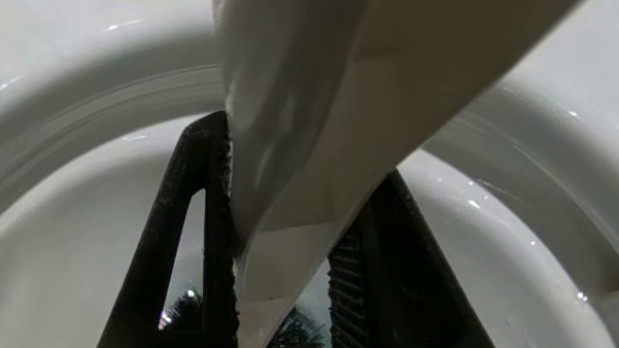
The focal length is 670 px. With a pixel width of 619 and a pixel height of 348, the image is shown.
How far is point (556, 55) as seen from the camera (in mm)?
226

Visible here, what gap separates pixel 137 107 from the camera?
0.238 m

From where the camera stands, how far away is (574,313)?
0.274m

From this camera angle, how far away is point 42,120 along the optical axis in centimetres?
21.1

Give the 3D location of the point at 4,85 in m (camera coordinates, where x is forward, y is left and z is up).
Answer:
(0.190, 0.093, 0.027)

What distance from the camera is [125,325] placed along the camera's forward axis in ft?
0.262

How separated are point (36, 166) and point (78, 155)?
0.019 m

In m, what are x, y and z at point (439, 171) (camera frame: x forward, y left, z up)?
(0.279, -0.051, 0.001)

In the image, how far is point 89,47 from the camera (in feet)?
0.655

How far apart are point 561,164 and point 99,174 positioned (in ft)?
0.554

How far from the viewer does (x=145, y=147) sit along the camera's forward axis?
0.259 m

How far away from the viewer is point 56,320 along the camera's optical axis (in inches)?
10.96

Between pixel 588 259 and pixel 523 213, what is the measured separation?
0.092ft

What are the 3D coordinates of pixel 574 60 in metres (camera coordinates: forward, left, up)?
(0.226, -0.083, 0.037)

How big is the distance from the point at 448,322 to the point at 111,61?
0.155 m

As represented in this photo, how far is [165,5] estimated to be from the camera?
0.206m
